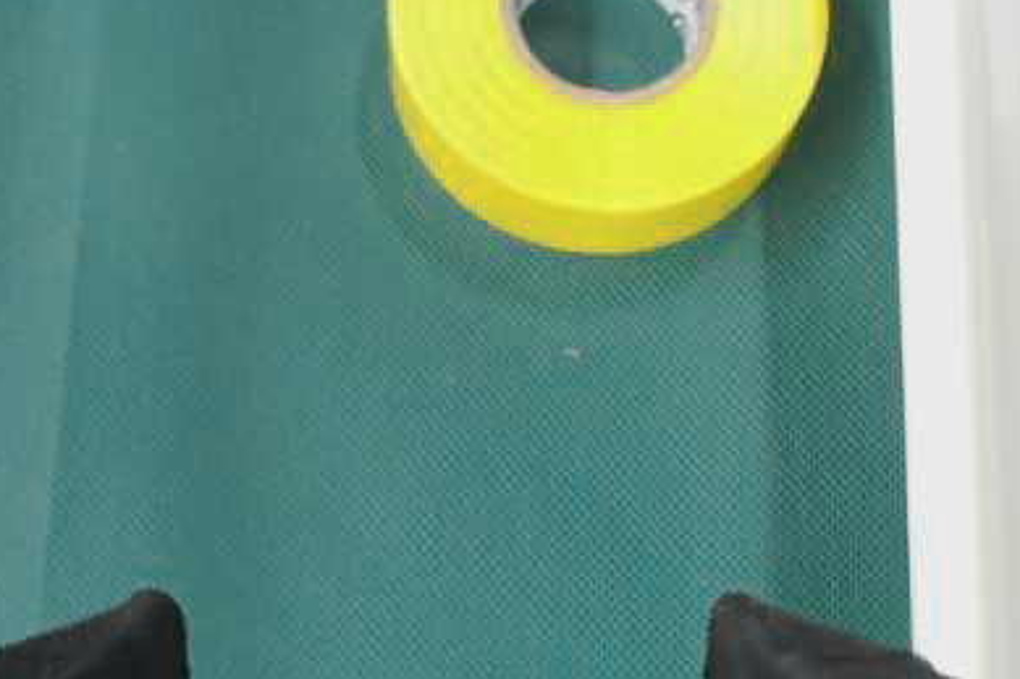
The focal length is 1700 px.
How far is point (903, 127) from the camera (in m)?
0.254
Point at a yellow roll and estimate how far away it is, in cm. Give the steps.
Pixel: (572, 169)
Opposite edges: (394, 90), (811, 90)
Size in the image = 811 - 394 = 417 px
Physical size: about 6.9 cm
Depth = focal length * physical size / size in the image = 1700 * 6.9 / 417 = 28.1 cm
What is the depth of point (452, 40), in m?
0.281
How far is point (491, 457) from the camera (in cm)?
28.5
